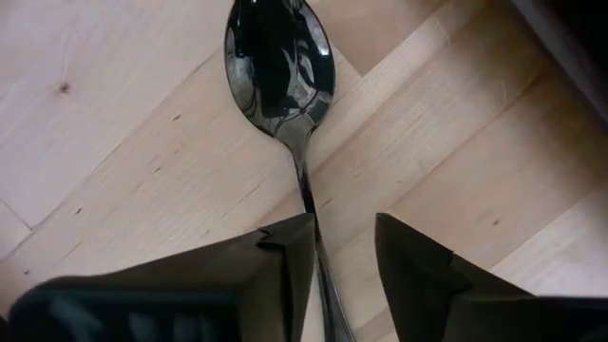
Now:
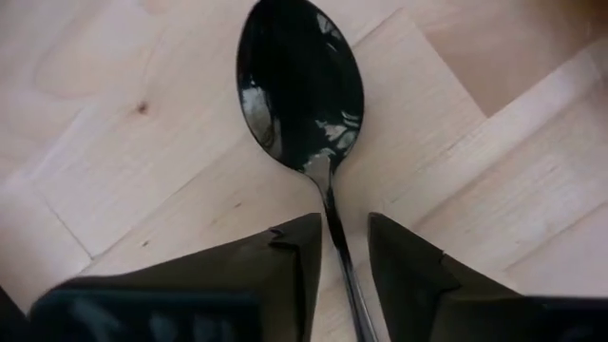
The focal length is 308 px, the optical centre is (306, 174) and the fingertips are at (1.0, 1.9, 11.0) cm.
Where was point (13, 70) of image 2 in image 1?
out of view
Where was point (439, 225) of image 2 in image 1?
[332, 172]
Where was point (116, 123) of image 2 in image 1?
[41, 103]
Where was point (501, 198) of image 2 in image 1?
[381, 145]
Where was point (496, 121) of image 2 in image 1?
[369, 78]
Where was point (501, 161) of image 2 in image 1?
[377, 112]
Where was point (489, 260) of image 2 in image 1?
[377, 200]
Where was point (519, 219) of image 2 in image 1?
[397, 163]
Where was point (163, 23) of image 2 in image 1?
[77, 10]
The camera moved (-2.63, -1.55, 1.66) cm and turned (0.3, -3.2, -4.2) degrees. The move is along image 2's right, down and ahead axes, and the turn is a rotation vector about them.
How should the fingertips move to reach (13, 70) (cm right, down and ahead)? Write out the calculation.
Match in image 1: out of view, so can't triangulate
Depth ≈ 9.9 cm
Right of the camera = (x − centre x) × depth / focal length = (13 − 306) × 9.9 / 308 = -9.4 cm
Down from the camera = (y − centre y) × depth / focal length = (70 − 174) × 9.9 / 308 = -3.3 cm
Offset = (right, down, depth) − fingertips = (-9.4, -3.3, 9.9) − (1.0, 1.9, 11.0) = (-10.4, -5.2, -1.1) cm
Is that point where the fingertips would close? no
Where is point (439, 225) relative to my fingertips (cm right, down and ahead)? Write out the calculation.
Match in image 1: (332, 172)
Lens distortion: small
With the camera's turn undone = (332, 172) rotated by (-0.3, 3.2, 4.2) degrees = (349, 176)
Shift in x = 349 − 439 = -90 px
Pixels from centre = 349 − 306 = 43 px
Depth = (focal length × move right − pixels from centre × move ahead) / shift = (308 × (-2.63) − 43 × 1.66) / (-90) = (-810.04 − 71.38) / (-90) = -881.42 / (-90) = 9.8 cm
Right of the camera = (x − centre x) × depth / focal length = (439 − 306) × 9.8 / 308 = 4.2 cm
Down from the camera = (y − centre y) × depth / focal length = (225 − 174) × 9.8 / 308 = 1.6 cm
Offset = (right, down, depth) − fingertips = (4.2, 1.6, 9.8) − (1.0, 1.9, 11.0) = (3.2, -0.3, -1.2) cm
Is that point where the fingertips would close? maybe
